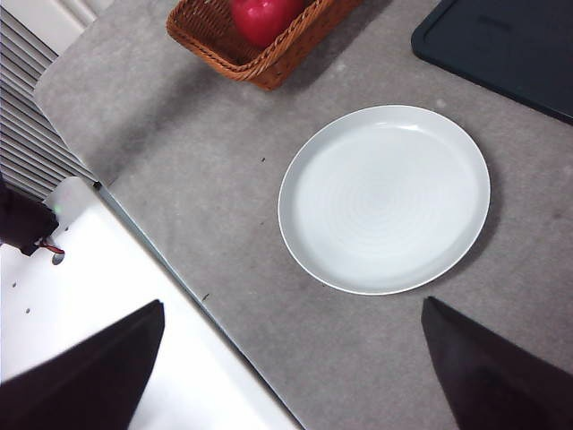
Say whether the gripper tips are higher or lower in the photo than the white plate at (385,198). In the photo, the gripper tips appear lower than the white plate at (385,198).
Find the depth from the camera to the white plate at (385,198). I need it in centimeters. Estimated at 37.0 centimeters.
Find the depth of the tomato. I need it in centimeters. Estimated at 44.9 centimeters.
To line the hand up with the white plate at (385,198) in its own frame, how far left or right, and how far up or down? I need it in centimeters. The gripper should go 8.4 centimeters to the right and 4.9 centimeters down.
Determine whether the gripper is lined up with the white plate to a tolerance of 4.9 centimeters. no
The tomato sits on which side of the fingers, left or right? Left, no doubt.
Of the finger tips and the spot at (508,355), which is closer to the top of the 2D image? The finger tips are nearer the top of the 2D image than the spot at (508,355).
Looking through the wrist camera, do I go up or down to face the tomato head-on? Up, in the camera frame.
